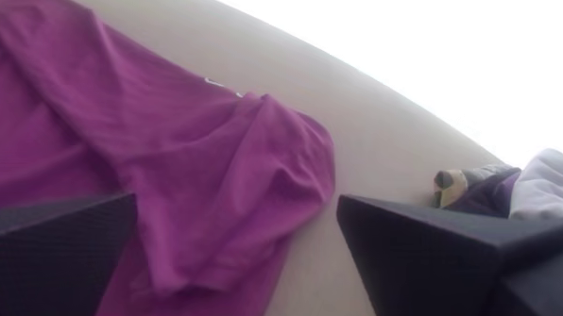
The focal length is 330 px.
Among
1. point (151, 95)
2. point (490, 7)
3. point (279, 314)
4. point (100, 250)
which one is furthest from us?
point (490, 7)

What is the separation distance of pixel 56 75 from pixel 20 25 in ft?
0.425

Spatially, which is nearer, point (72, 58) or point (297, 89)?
point (72, 58)

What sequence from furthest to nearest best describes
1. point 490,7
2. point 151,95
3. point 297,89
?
1. point 490,7
2. point 297,89
3. point 151,95

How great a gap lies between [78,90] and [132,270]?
17.8 centimetres

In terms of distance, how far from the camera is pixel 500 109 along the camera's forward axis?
550mm

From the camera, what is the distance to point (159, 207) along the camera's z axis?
202 mm

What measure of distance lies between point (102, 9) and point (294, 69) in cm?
28.0

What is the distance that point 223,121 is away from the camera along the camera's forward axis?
0.262m

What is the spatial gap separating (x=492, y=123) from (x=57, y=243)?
717 mm

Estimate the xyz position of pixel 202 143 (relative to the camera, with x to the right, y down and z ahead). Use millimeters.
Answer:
(-59, -10, 238)

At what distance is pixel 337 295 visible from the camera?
223mm

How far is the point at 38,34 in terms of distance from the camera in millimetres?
280

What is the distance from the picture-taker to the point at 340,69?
1.382 feet

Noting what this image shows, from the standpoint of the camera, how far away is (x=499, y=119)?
56.0cm

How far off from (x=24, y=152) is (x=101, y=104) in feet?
0.273

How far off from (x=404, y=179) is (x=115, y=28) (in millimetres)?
382

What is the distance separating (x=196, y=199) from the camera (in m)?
0.213

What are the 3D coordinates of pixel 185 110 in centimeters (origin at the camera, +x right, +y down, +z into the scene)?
(-8.2, -4.0, 26.7)

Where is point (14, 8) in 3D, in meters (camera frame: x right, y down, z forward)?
(-0.361, -0.196, 0.295)

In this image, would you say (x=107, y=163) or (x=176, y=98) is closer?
(x=107, y=163)

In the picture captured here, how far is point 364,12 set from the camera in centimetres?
57.9

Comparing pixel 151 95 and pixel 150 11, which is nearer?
pixel 151 95
